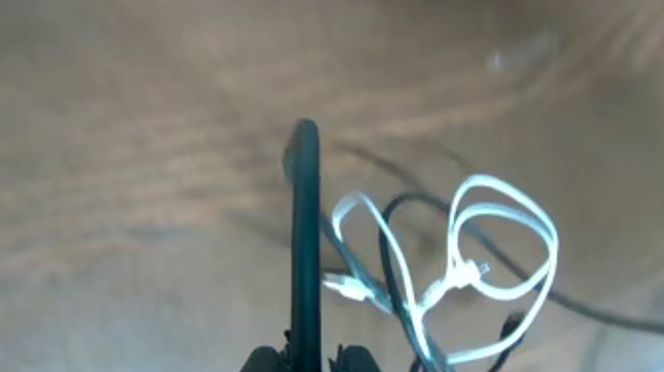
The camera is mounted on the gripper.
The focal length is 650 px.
Operator: Which is at a greater distance from the camera, the spot at pixel (635, 105) or the spot at pixel (234, 236)?
Robot: The spot at pixel (635, 105).
Operator: Which is at a greater distance from the camera, the spot at pixel (534, 153) or the spot at pixel (304, 48)?
Robot: The spot at pixel (534, 153).
Operator: Quick check: how far is the spot at pixel (234, 236) from the spot at pixel (312, 78), in cm? No need to be exact. Write numbers in words.
Robot: Thirteen centimetres.
Operator: What's the 3D distance the spot at pixel (569, 353) to the spot at pixel (534, 153), in cm? No need to be exact. Write numbers in words.
Robot: Fifteen centimetres.
Operator: In the actual world, the spot at pixel (276, 80) is how far from the spot at pixel (304, 48), in cm? No need to be exact. Write numbers in words.
Robot: Three centimetres.
Operator: How far is the spot at pixel (312, 78) from me, looking through this camera, in cm? No need to be exact. Write numbers in words.
Robot: Forty-five centimetres.
Operator: What is the distance between the camera and the spot at pixel (569, 353), in cm? No need to be exact. Write numbers in words.
Robot: Forty-nine centimetres.
Operator: What's the depth of the spot at pixel (276, 80) in this frame, in cm? No need to be exact. Write numbers in words.
Robot: Forty-three centimetres.
